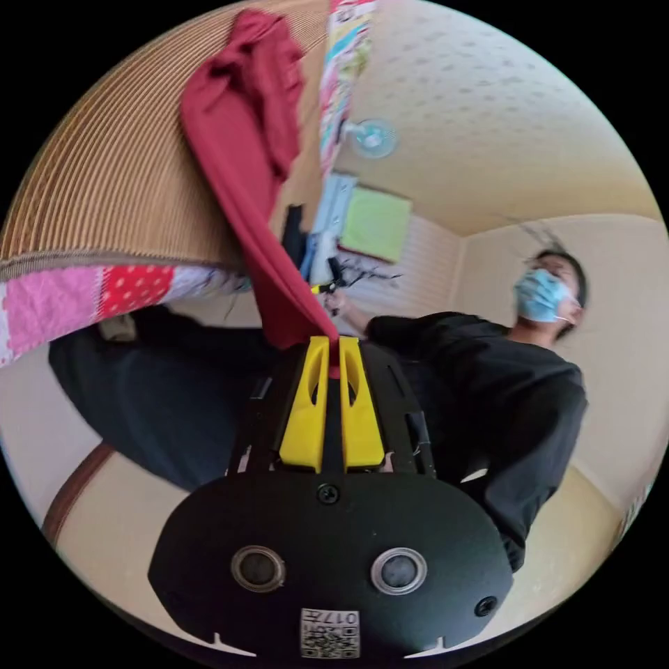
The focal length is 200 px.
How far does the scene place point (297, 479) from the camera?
0.163ft

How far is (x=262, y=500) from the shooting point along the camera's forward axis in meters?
0.043

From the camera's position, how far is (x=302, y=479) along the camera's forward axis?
50 mm

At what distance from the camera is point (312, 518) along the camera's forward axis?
0.132 ft
